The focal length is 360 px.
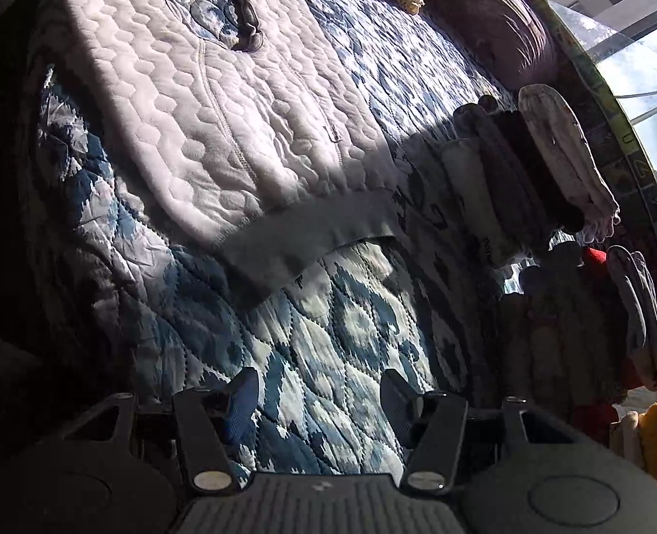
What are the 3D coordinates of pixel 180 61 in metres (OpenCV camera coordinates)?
(-0.138, -0.199, 0.287)

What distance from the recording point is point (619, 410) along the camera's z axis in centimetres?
30.0

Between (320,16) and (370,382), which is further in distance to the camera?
(320,16)

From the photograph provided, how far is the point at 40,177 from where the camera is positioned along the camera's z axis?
0.696 feet

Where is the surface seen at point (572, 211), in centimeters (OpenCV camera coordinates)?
(35.4, -8.5, 43.9)

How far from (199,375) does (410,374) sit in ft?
0.643

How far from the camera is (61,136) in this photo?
0.220 meters

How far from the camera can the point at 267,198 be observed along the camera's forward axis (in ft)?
0.947

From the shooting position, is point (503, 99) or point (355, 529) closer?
point (355, 529)

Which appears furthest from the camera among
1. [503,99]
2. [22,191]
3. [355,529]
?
[503,99]

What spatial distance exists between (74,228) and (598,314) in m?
0.532

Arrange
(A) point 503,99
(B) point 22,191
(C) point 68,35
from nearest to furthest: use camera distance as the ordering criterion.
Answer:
(B) point 22,191
(C) point 68,35
(A) point 503,99

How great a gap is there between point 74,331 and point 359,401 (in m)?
0.225

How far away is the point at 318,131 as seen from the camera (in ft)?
1.144

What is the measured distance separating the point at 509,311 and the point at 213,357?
1.330ft

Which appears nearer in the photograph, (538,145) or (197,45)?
(197,45)

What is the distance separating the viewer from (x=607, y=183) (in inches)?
52.13

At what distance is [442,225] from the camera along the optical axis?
0.456 meters

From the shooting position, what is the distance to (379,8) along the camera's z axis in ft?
2.275

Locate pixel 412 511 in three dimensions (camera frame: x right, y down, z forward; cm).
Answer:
(1.4, 3.8, 4.7)

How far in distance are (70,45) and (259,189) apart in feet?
0.826

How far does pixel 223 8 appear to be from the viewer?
36.4 centimetres

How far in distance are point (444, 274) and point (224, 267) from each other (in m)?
0.269
